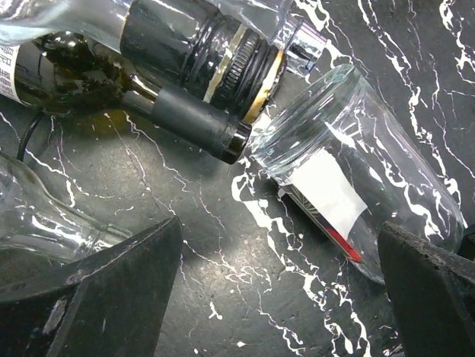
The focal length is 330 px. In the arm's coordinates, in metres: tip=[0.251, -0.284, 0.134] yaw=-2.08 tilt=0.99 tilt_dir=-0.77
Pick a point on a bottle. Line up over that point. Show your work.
Bottle: at (61, 72)
Going straight down, the gripper lands at: (224, 217)
Gap right in the image ≈ -0.100 m
Gap up in the image ≈ 0.076 m
Image right, in the arm's axes = (cos(yaw), sin(yaw)) = (cos(-2.08), sin(-2.08)) = (-0.487, -0.873)
Image up, in the arm's axes = (-sin(yaw), cos(yaw)) = (0.873, -0.487)
Move = gap right · image right + gap up · image up = -0.100 · (-0.487, -0.873) + 0.076 · (0.873, -0.487) = (0.115, 0.050) m
Target = tip + move = (0.251, -0.284) + (0.115, 0.050) = (0.366, -0.234) m
Length of the move = √(0.115² + 0.050²) = 0.125 m
Lined up already (within 0.02 m)? 0.125 ≥ 0.02, so no
